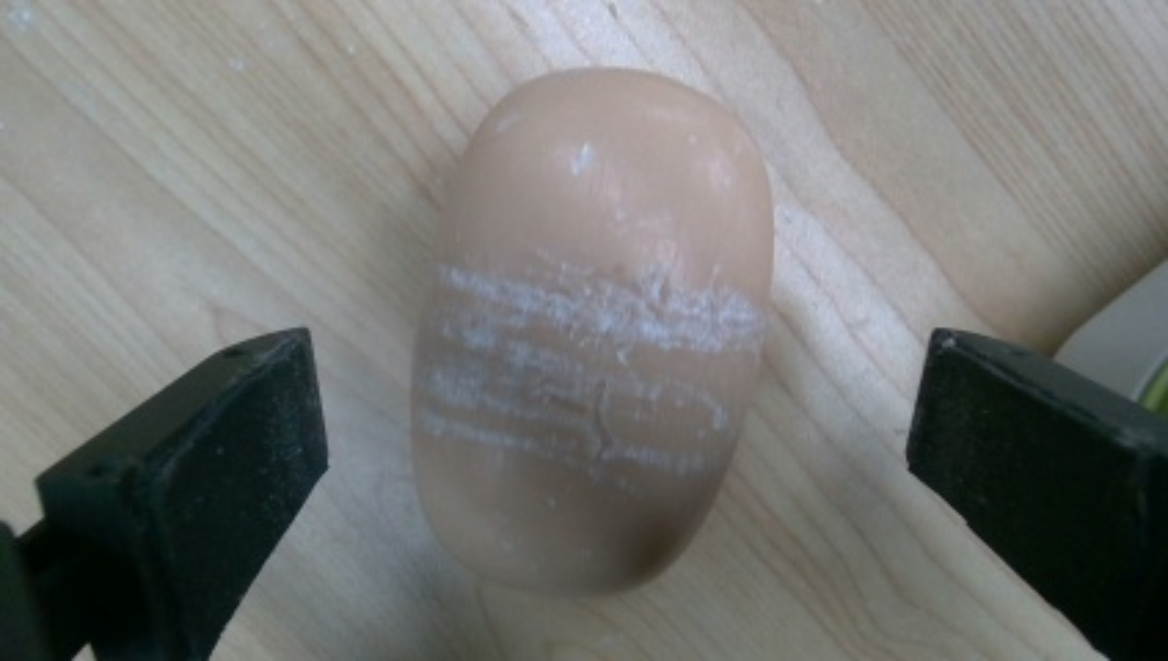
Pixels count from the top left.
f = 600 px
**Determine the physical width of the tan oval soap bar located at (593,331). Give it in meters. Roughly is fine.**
About 0.05 meters.

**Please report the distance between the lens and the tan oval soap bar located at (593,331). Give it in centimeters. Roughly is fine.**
About 8 centimeters.

